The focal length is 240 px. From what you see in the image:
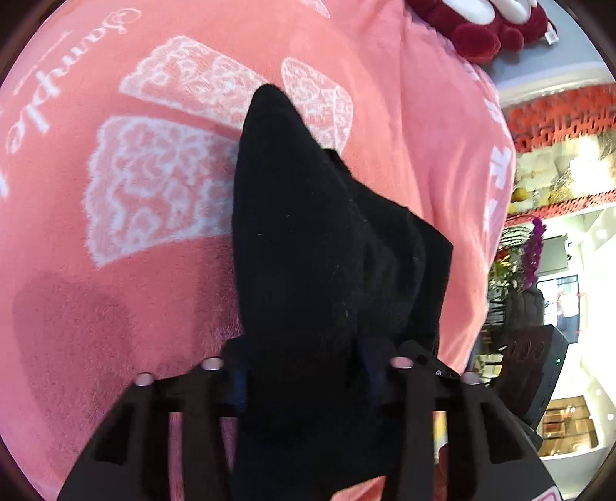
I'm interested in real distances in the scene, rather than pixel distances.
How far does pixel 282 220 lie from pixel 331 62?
28.7cm

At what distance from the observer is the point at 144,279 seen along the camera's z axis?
0.093 m

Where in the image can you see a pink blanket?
[116,308]

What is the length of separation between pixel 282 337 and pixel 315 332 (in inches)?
0.52

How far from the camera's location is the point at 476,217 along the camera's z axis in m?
0.438

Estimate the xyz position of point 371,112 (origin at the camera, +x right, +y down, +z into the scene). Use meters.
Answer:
(0.086, -0.203, 0.279)

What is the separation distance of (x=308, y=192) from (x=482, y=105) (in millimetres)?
627

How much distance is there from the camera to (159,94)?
0.334 feet

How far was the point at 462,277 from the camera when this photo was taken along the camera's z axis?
1.261 feet

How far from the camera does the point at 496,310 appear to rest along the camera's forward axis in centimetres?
214.8

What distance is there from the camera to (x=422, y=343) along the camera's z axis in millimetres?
158

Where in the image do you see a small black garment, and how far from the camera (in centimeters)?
[308,251], 9.6 centimeters

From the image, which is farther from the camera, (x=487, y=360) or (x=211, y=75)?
(x=487, y=360)

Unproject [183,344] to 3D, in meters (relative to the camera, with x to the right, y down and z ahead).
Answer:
(-0.062, 0.042, 0.100)

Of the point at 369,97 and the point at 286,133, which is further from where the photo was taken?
the point at 369,97

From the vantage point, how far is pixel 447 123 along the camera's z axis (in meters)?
0.391

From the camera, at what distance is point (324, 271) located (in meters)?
0.095

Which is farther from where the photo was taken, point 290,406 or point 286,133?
point 286,133

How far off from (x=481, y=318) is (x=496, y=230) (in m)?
0.265
